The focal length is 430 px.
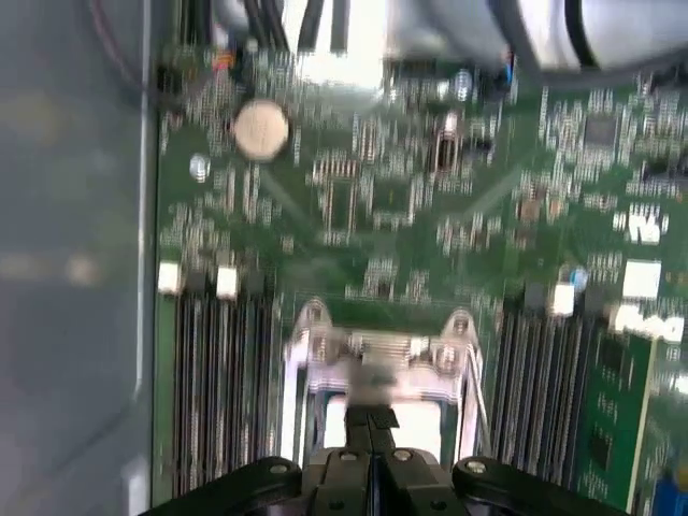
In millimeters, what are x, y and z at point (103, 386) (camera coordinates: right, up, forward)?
(-79, -41, 140)

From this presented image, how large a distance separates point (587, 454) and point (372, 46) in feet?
0.580

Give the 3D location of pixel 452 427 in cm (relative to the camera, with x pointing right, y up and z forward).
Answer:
(4.2, -6.3, 16.4)

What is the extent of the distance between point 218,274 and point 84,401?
57mm

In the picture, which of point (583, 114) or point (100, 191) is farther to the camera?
point (583, 114)

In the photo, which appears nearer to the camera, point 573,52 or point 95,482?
point 95,482

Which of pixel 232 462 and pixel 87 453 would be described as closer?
pixel 87 453

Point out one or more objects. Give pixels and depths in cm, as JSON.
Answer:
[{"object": "motherboard", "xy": [355, 205], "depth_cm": 16.2}]

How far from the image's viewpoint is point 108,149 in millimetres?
135

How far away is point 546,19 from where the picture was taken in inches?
6.39

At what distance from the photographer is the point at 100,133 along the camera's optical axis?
130mm

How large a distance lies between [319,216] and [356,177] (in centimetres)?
2.0

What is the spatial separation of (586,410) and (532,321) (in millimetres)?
39

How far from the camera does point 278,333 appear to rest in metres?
0.167

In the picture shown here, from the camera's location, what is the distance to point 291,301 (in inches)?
6.53

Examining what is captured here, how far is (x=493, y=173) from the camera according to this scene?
159 millimetres

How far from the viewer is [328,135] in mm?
159

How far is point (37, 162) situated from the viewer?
10.5cm
